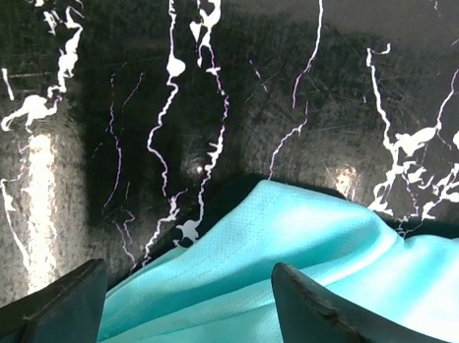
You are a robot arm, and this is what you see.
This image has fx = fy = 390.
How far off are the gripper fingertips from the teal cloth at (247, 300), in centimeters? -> 3.0 cm
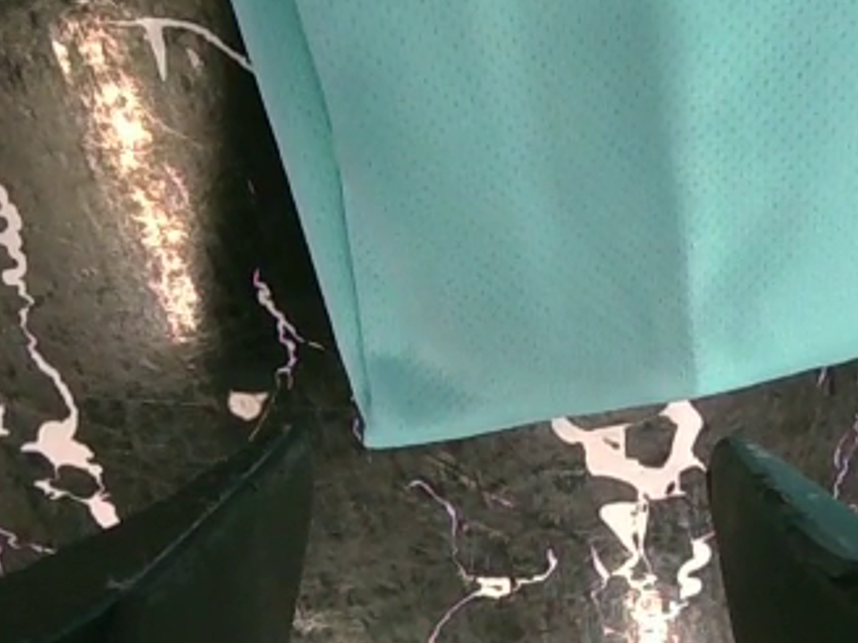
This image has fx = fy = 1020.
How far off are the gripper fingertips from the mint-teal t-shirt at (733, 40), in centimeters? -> 6.8 cm
